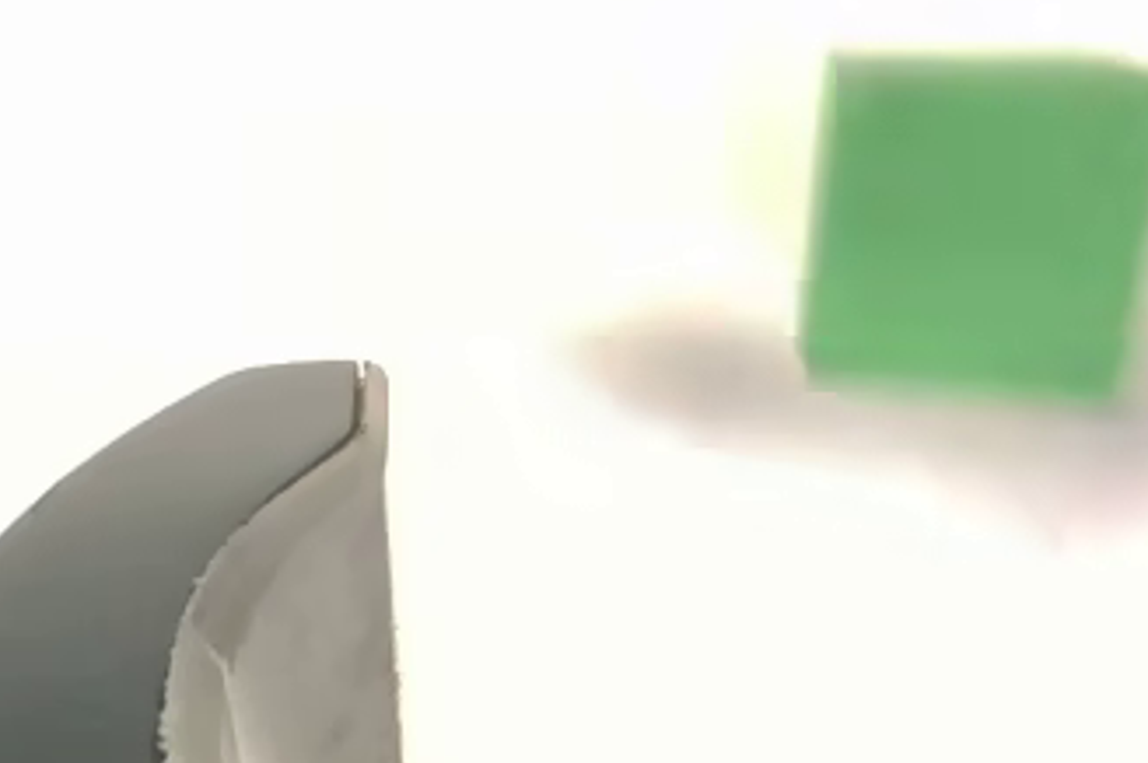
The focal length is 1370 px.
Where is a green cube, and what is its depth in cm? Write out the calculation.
Position in the image: (992, 225)
Opposite edges: (979, 395), (1009, 54)
Size in pixels = √((1009 − 979)² + (395 − 54)²) = 342 px
Real size ≈ 5.2 cm
Distance from the camera = focal length × real size / size in pixels = 1370 × 5.2 / 342 = 20.8 cm
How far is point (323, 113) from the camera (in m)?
0.23
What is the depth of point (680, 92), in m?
0.21
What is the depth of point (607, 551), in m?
0.25
